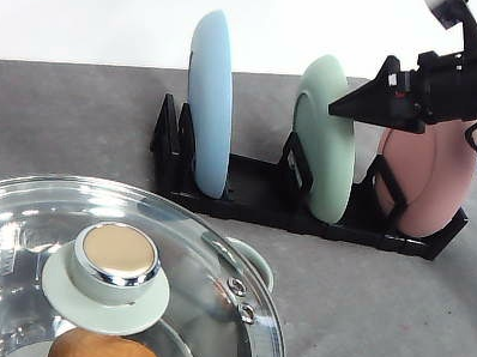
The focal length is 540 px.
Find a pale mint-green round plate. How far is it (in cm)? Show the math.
Pixel: (326, 137)
Edge pixels: (314, 62), (336, 221)
Apparent size = √((336 - 314)² + (221 - 62)²) = 161 px
Real size ≈ 18.9 cm
Distance from the camera = focal length × real size / apparent size = 540 × 18.9 / 161 = 63.4 cm
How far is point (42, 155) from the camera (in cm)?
62.7
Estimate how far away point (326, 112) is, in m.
0.593
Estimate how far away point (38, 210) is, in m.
0.384
